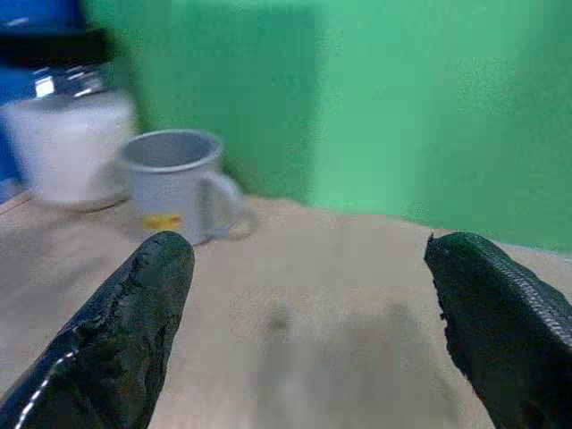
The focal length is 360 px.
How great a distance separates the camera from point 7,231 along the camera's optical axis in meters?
0.325

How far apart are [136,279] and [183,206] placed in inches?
8.03

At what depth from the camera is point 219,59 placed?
12.17 inches

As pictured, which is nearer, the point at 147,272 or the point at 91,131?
the point at 147,272

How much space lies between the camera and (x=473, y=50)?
24.9 cm

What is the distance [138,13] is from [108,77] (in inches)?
2.42

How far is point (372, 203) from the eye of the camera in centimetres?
33.2

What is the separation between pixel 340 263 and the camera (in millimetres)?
296

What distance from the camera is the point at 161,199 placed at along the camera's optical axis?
0.264 m

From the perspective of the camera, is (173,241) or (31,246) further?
(31,246)

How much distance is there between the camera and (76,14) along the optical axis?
0.356 meters

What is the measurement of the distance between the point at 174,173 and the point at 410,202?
0.200 metres

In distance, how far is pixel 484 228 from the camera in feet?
1.017

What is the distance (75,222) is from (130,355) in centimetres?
32.1

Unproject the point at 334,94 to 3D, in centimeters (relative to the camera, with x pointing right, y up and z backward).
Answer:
(3.9, 9.7, -29.4)

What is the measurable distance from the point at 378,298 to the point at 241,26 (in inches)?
9.38

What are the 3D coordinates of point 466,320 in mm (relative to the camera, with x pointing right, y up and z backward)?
(40, -24, -81)

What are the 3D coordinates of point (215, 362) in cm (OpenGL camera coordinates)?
(-4.3, -9.1, -22.0)

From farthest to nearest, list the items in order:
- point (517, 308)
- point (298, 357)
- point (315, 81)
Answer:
point (315, 81)
point (298, 357)
point (517, 308)

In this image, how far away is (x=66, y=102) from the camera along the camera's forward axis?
29.7cm

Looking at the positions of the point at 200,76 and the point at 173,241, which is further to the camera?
the point at 200,76

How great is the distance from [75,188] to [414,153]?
295 mm

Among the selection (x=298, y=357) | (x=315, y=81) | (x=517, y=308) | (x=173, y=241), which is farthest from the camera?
(x=315, y=81)
